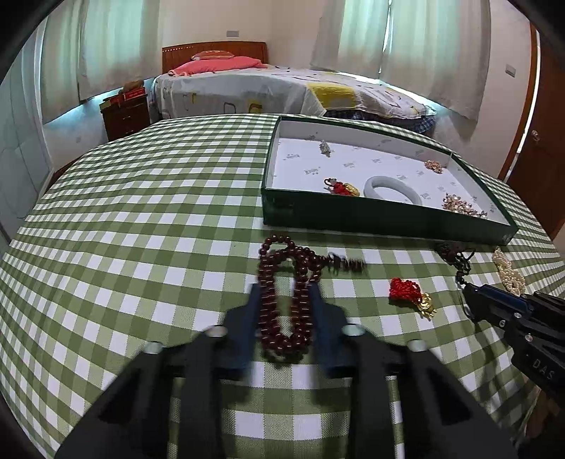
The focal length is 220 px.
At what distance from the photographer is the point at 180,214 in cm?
17.7

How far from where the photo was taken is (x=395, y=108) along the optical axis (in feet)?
2.764

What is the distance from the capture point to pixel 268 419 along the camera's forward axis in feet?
0.256

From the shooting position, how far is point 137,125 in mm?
1450

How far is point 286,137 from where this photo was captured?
1.019 ft

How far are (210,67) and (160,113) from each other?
0.624 m

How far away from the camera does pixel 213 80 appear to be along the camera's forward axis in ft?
2.549

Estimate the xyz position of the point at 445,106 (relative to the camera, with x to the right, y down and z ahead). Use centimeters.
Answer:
(122.7, -98.9, 108.4)

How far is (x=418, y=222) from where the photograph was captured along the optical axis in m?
0.162

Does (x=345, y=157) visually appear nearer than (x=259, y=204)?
No

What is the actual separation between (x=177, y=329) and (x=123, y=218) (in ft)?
0.444

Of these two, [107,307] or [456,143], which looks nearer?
[107,307]

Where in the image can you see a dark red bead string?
(286, 300)

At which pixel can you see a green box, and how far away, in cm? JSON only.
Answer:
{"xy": [353, 215], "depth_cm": 16.1}

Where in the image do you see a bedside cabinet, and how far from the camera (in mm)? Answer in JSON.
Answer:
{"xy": [124, 113], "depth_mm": 1273}

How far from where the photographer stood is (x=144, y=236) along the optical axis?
15.6cm

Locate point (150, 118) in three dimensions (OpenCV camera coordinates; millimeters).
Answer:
(-1360, -1184, 1633)

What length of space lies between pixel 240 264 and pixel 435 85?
1.838m

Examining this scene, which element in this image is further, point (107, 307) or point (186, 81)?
point (186, 81)

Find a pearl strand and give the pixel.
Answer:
[509,272]

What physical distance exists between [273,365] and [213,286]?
6.3 centimetres
